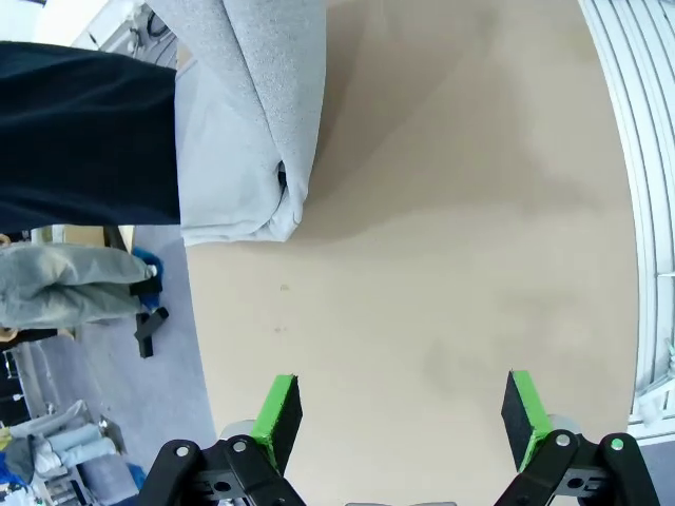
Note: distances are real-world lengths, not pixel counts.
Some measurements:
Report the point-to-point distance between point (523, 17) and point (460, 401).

approximately 41.0cm

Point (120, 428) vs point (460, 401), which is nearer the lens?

point (460, 401)

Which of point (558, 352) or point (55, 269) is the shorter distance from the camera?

point (558, 352)

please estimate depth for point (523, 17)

approximately 30.1cm

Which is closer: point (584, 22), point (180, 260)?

point (584, 22)

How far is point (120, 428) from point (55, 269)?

approximately 160.5cm

